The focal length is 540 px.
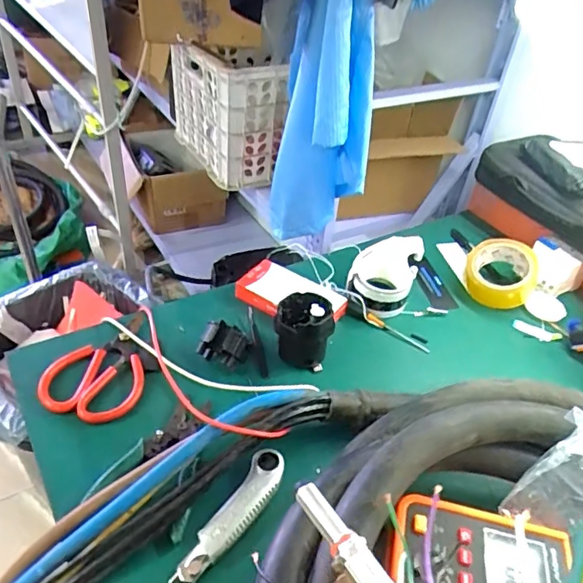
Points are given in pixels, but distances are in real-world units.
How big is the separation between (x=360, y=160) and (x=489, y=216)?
35.6cm

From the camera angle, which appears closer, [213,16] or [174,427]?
[174,427]

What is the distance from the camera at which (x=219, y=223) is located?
228.9 cm

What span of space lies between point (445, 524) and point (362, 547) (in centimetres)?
27.4

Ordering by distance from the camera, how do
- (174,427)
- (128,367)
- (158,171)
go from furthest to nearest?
(158,171) → (128,367) → (174,427)

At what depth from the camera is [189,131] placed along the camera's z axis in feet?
4.50

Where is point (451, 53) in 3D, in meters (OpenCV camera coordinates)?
(0.397, -0.589, 1.328)

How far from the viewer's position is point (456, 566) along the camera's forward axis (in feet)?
1.52

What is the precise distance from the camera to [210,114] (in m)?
1.24

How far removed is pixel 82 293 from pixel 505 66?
1045 millimetres

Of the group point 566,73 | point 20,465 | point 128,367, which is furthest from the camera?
point 20,465

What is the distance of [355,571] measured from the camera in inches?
9.82

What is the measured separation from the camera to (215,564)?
49.7 cm

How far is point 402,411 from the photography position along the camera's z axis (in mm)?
586

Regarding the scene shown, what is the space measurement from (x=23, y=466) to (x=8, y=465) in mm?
43

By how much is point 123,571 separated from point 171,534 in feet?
0.16

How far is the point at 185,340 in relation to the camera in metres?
0.73

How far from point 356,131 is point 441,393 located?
38.1 centimetres

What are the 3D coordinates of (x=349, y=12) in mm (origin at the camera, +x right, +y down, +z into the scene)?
(75, -356, 685)

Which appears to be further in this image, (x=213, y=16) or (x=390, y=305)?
(x=213, y=16)

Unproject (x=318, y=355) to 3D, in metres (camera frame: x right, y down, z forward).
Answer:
(0.036, 0.083, 0.699)

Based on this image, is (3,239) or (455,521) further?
(3,239)

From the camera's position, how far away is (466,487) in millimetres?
607
